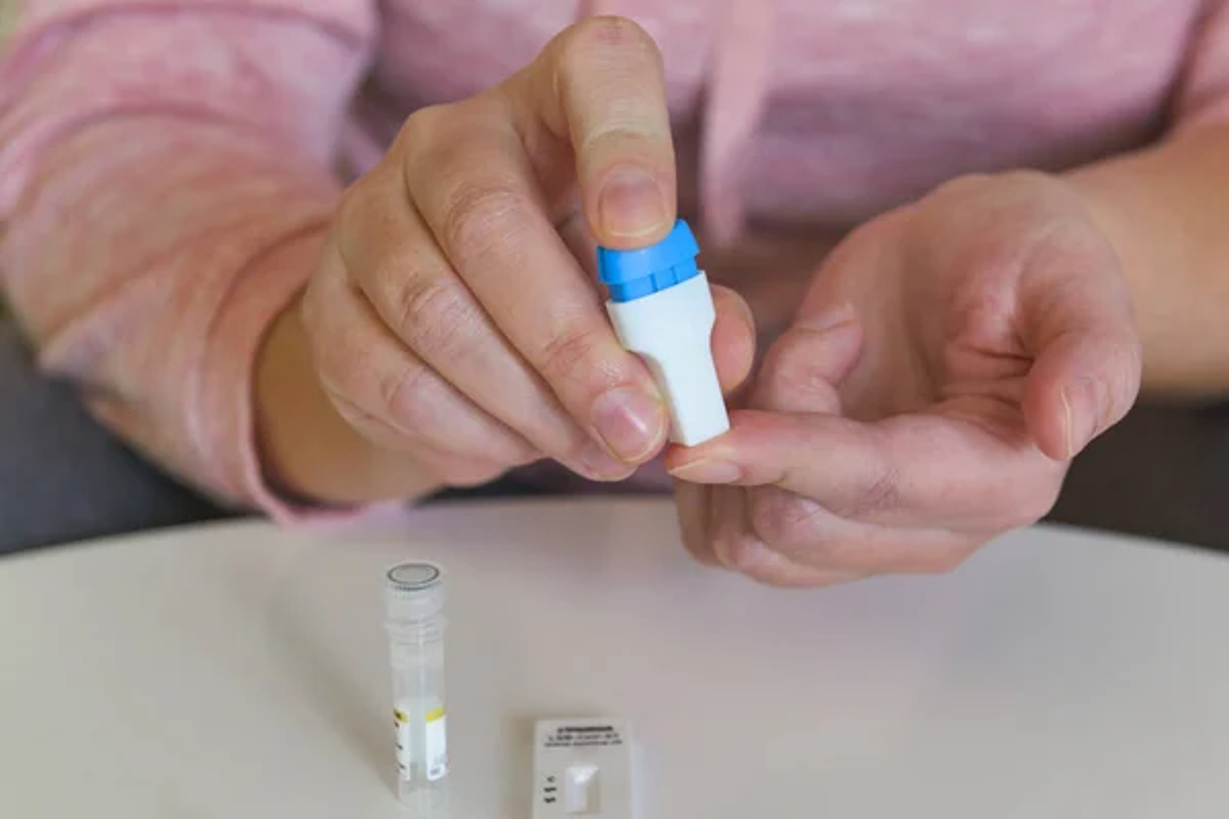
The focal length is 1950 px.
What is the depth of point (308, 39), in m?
0.555
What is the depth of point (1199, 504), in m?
0.510
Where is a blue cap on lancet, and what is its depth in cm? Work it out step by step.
Location: (650, 265)
Edge pixels: (603, 283), (699, 248)
Apparent size = sqrt((699 - 603)^2 + (283 - 248)^2) = 102 px
Physical size: about 1.9 cm
Depth = focal length * physical size / apparent size = 1950 * 1.9 / 102 = 36.3 cm
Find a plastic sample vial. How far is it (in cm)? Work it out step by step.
Location: (418, 684)
Edge pixels: (412, 564), (425, 815)
Apparent size = sqrt((425 - 412)^2 + (815 - 564)^2) = 251 px
Physical size: about 5.1 cm
Depth = focal length * physical size / apparent size = 1950 * 5.1 / 251 = 39.6 cm
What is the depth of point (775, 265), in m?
0.593
